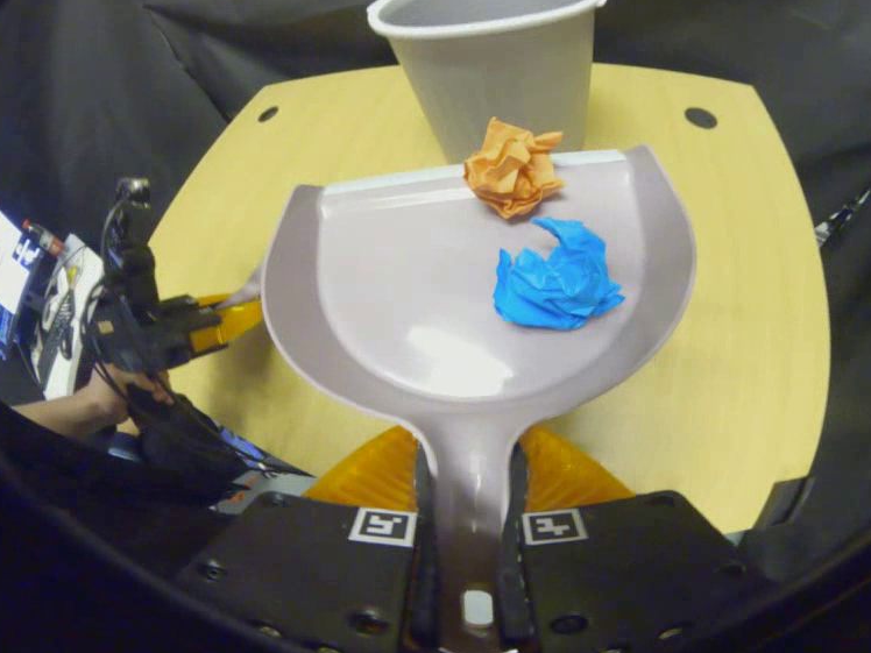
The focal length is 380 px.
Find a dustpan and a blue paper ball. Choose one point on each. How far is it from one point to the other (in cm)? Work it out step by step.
Dustpan: pixel (422, 307), depth ≈ 17.4 cm
Blue paper ball: pixel (557, 276), depth ≈ 15.7 cm
Gap in the image plane ≈ 6.0 cm
Depth gap = 17.4 - 15.7 = 1.7 cm
Straight-line distance = sqrt(gap in the image plane^2 + depth gap^2) = sqrt(6.0^2 + 1.7^2) = 6.2 cm
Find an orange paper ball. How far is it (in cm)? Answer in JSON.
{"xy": [514, 167], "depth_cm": 17.2}
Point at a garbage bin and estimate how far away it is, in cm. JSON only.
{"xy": [489, 51], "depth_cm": 25.5}
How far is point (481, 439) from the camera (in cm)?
11.9
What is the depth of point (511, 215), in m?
0.180
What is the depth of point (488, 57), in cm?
26.1
